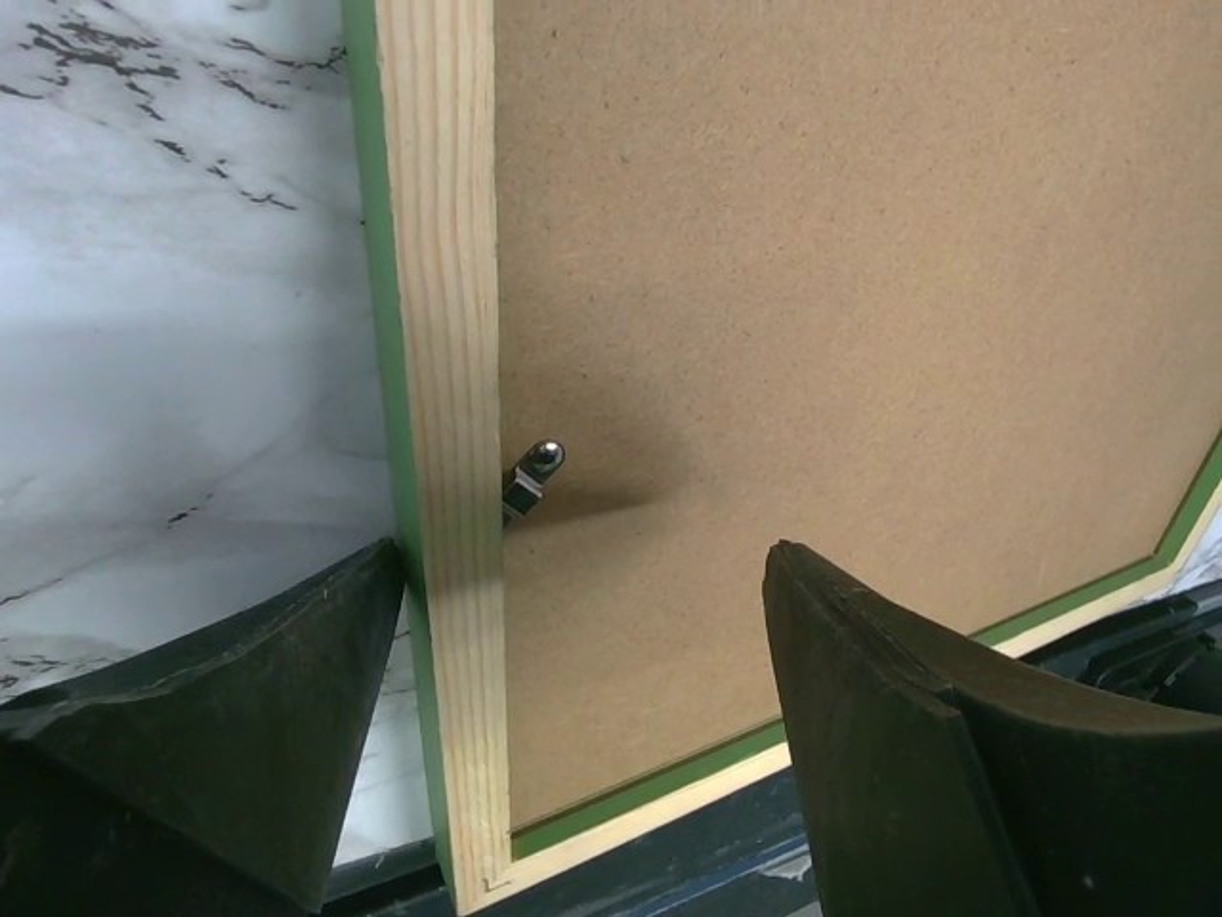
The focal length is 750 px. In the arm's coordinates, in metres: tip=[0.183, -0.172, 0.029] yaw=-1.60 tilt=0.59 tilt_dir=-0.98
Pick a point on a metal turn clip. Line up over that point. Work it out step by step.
Metal turn clip: pixel (533, 472)
Going straight down, the gripper lands at: (553, 524)
Offset right in the image ≈ -0.003 m
Offset up in the image ≈ 0.015 m
Image right, in the arm's axes = (cos(yaw), sin(yaw)) = (cos(-1.60), sin(-1.60)) = (-0.029, -1.000)
Image up, in the arm's axes = (-sin(yaw), cos(yaw)) = (1.000, -0.029)
Move = offset right * image right + offset up * image up = -0.003 * (-0.029, -1.000) + 0.015 * (1.000, -0.029) = (0.015, 0.003) m
Target = tip + move = (0.183, -0.172) + (0.015, 0.003) = (0.198, -0.169) m
Length of the move = sqrt(0.015^2 + 0.003^2) = 0.015 m
Lined up before the move (within 0.02 m)? 0.015 < 0.02, so yes
